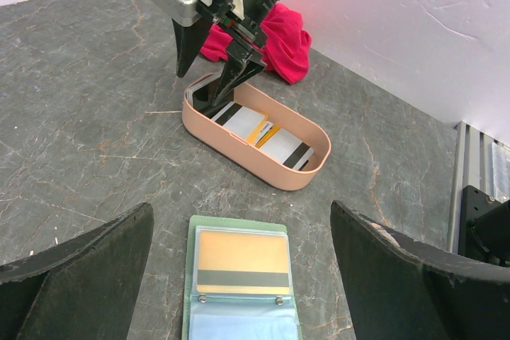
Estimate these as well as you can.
distance, fingertips to the red-pink cloth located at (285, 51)	40 centimeters
